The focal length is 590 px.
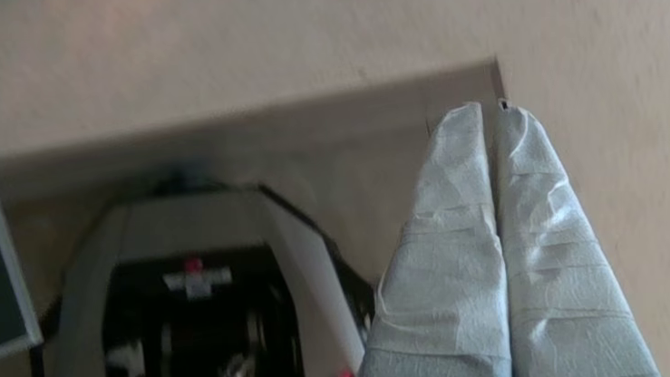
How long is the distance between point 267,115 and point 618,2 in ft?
0.913

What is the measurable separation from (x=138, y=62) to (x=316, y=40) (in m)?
0.126

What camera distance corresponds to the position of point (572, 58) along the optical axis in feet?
1.352

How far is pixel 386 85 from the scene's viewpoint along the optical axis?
42.3 cm

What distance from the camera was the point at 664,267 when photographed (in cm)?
41.2

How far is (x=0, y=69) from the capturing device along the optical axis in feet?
1.433

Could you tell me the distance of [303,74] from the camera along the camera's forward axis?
16.70 inches

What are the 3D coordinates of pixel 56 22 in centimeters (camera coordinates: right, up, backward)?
(-19.2, 11.7, -43.4)

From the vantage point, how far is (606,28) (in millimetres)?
411

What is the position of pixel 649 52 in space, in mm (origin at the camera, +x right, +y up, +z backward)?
(240, 104, -410)

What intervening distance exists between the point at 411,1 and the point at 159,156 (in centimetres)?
21.3

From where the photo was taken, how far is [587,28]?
0.411 meters

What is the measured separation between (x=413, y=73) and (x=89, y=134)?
0.232m

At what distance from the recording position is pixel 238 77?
0.427 meters

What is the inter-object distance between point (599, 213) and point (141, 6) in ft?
1.197

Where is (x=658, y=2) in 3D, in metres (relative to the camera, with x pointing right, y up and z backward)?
(0.249, 0.144, -0.409)

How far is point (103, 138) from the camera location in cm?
43.3

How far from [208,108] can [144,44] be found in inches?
2.49
